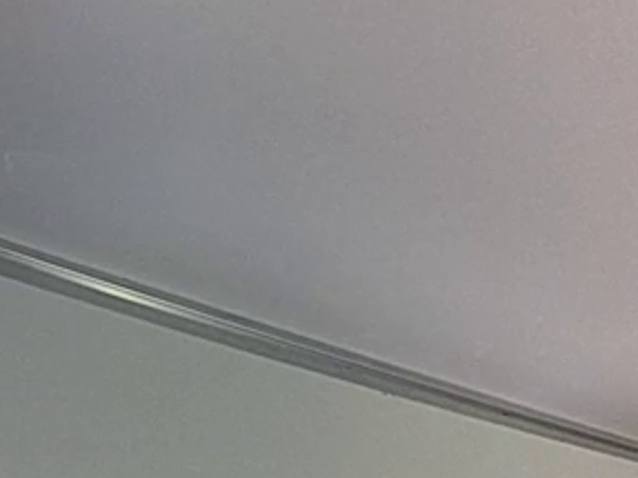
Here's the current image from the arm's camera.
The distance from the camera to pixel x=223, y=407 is 51.3 centimetres.
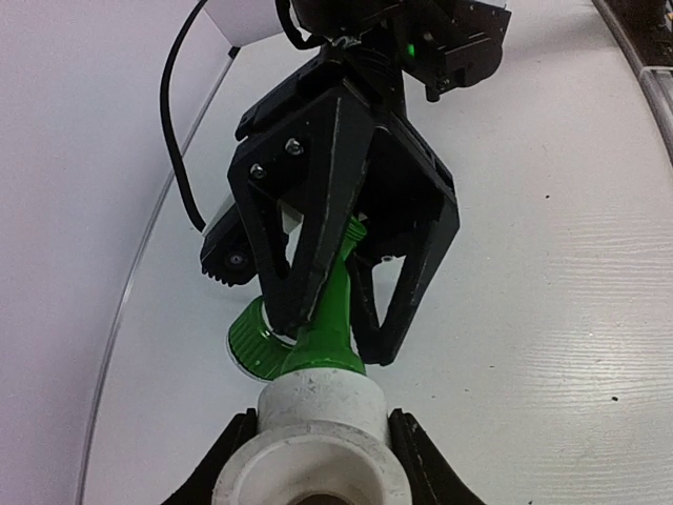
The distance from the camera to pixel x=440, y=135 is 38.0 centimetres.
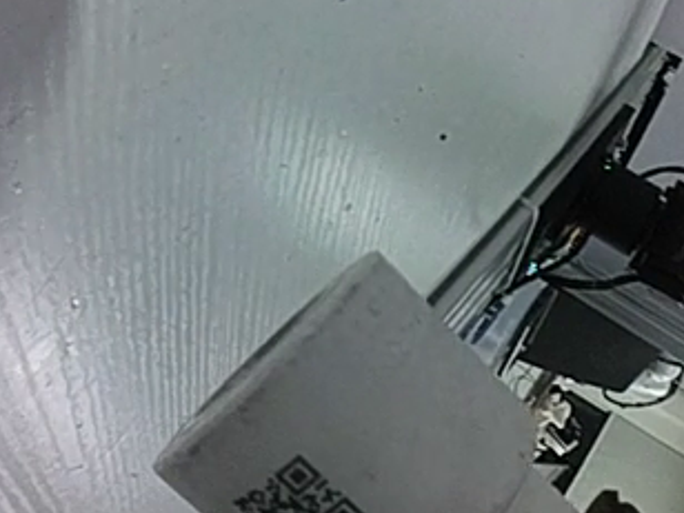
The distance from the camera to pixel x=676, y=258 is 52.3 centimetres.
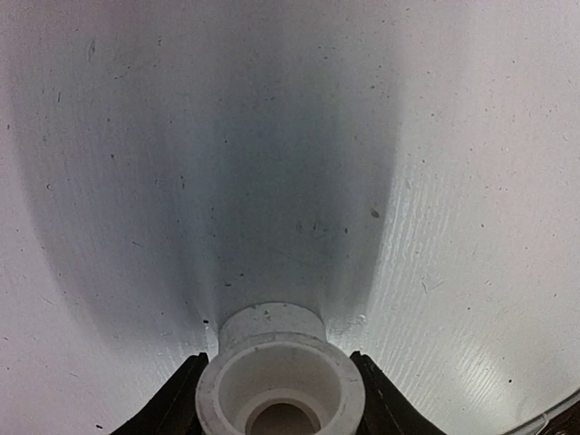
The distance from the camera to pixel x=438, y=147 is 7.9 centimetres.
